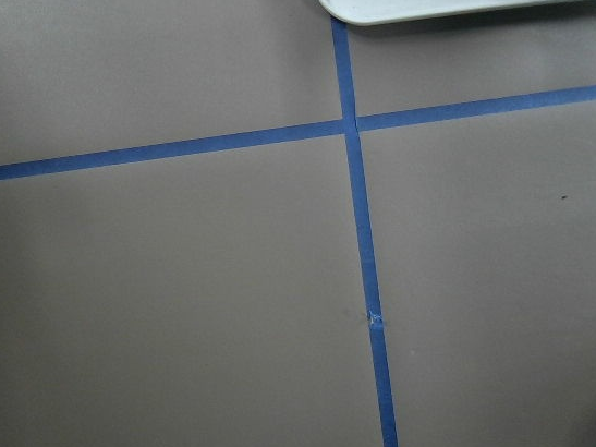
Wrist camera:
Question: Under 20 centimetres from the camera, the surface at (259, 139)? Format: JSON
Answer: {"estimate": false}

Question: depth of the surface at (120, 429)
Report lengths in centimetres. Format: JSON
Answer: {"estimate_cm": 35.7}

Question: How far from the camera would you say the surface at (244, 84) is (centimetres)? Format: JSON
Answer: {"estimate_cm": 34.2}

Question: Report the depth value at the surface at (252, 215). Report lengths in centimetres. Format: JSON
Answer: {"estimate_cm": 34.8}

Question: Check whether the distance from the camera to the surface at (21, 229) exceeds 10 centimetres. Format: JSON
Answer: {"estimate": true}

